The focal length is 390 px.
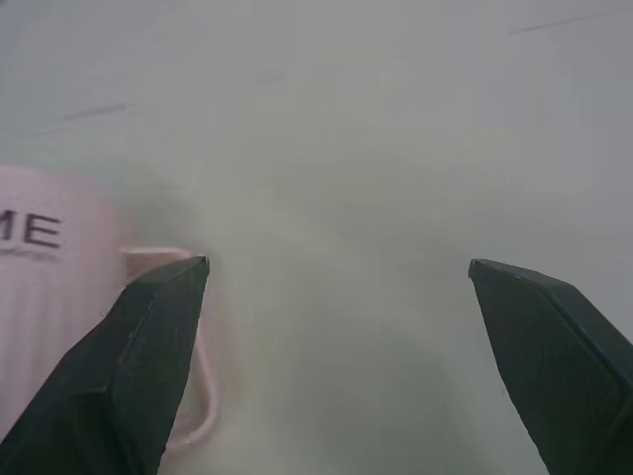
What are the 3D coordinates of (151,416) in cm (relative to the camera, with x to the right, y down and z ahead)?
(-2.8, 3.1, 6.6)

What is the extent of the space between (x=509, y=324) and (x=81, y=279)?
0.116m

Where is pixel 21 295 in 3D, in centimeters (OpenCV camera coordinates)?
(-7.8, 1.5, 10.1)

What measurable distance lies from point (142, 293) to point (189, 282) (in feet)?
0.063

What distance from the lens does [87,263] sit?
11.9 cm

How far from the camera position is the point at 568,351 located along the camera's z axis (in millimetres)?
65

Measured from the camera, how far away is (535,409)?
0.240ft

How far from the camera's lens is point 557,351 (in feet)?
0.222

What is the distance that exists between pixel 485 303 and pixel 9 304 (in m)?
0.121

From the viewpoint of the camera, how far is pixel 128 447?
60 mm

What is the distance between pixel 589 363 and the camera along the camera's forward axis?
61 millimetres

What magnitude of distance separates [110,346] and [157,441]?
2.1 centimetres

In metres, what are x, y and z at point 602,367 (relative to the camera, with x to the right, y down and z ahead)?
(0.044, 0.020, 0.059)

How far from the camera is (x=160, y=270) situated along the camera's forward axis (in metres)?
0.085

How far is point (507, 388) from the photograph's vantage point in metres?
0.083

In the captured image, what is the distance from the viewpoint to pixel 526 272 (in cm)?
8.5

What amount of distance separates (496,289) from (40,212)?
12.7cm

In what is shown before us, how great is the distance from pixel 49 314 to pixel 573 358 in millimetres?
122
